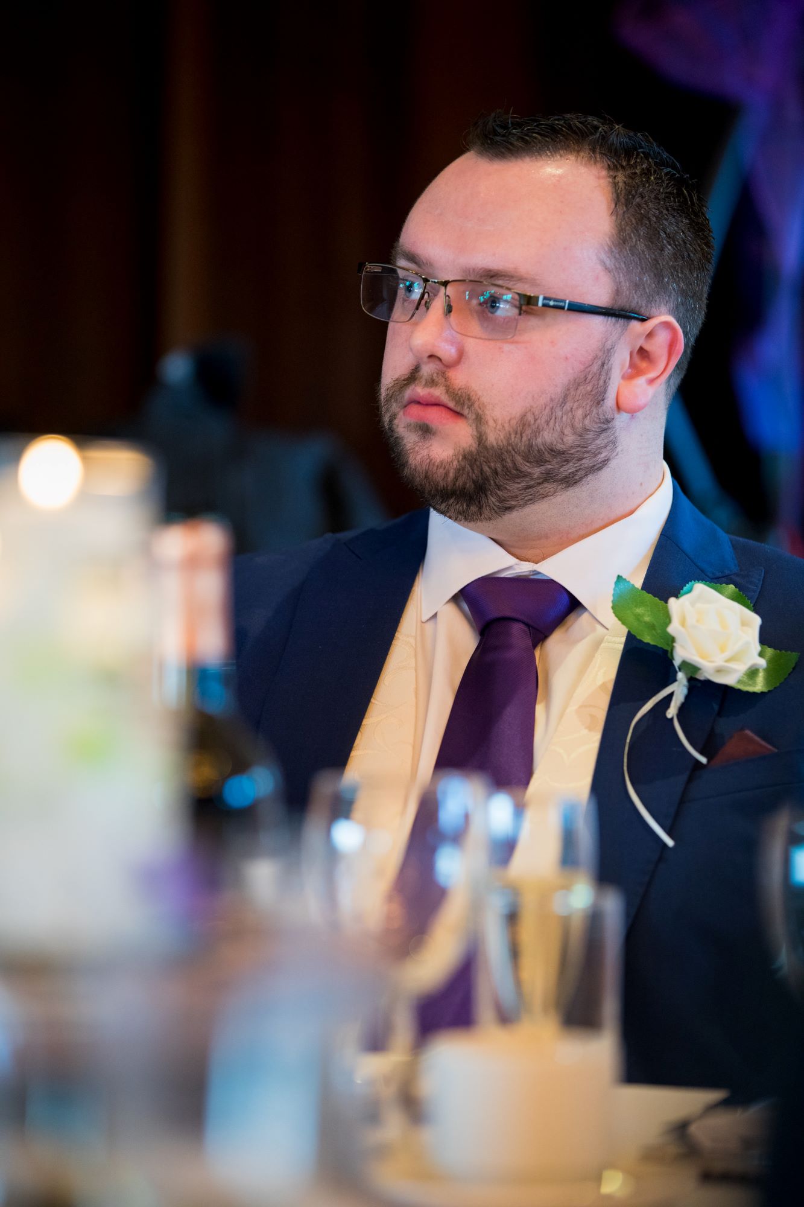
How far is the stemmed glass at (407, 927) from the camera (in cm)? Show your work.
Edges: (393, 776), (384, 1124)
Real span ≈ 14.8 cm
Span in pixels = √((393 − 384)² + (1124 − 776)²) = 348 px
Focal length ≈ 5360 px
Depth = focal length × real span / span in pixels = 5360 × 14.8 / 348 = 228.0 cm
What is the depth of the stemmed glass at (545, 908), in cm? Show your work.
Edges: (544, 795), (535, 1023)
Real span ≈ 9.7 cm
Span in pixels = √((544 − 535)² + (1023 − 795)²) = 228 px
Depth = focal length × real span / span in pixels = 5360 × 9.7 / 228 = 228.0 cm
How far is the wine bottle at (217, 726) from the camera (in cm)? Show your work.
Edges: (197, 518), (248, 897)
Real span ≈ 16.2 cm
Span in pixels = √((248 − 197)² + (897 − 518)²) = 382 px
Depth = focal length × real span / span in pixels = 5360 × 16.2 / 382 = 227.3 cm
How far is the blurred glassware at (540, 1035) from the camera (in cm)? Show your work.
Edges: (515, 890), (515, 1182)
Real span ≈ 11.8 cm
Span in pixels = 1182 − 890 = 292 px
Depth = focal length × real span / span in pixels = 5360 × 11.8 / 292 = 216.6 cm
